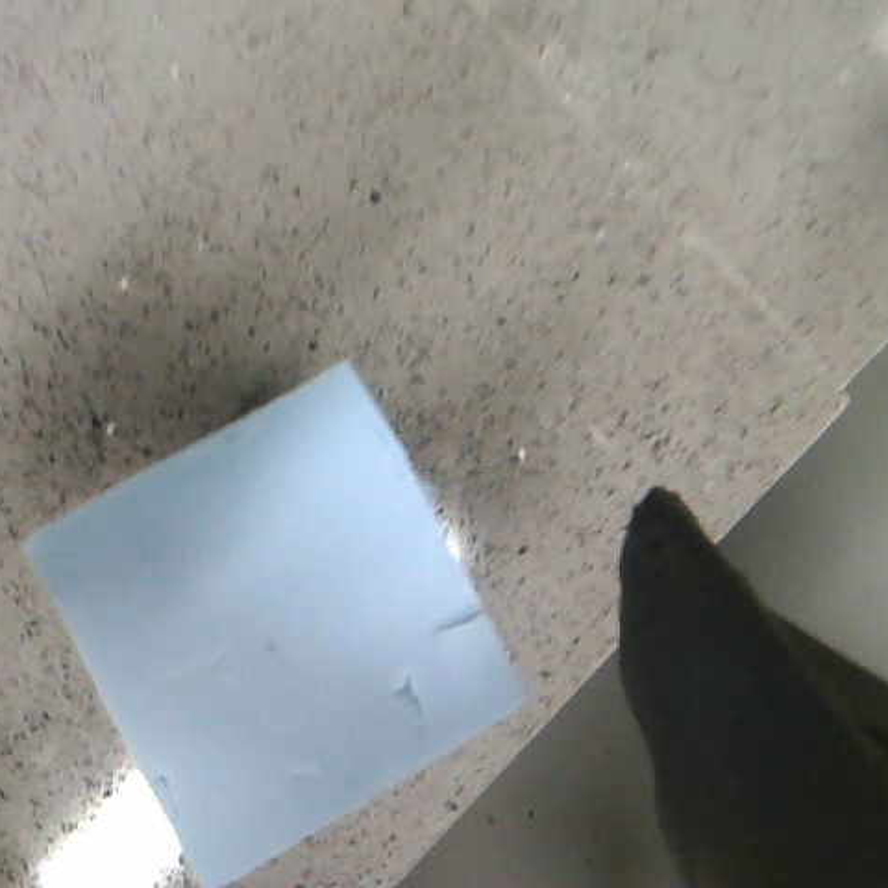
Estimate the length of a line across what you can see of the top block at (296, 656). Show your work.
Physical span ~ 6.0 cm
Opposite edges: (184, 450), (373, 797)
Apparent span = sqrt((373 - 184)**2 + (797 - 450)**2) = 395 px
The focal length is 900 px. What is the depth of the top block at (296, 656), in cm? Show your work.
Distance = focal length * physical span / apparent span = 900 * 6.0 / 395 = 13.7 cm
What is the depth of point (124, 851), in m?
0.248
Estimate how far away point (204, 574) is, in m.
0.139
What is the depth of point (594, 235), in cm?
27.0
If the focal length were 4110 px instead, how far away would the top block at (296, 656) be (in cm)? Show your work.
Distance = focal length * physical span / apparent span = 4110 * 6.0 / 395 = 62.4 cm
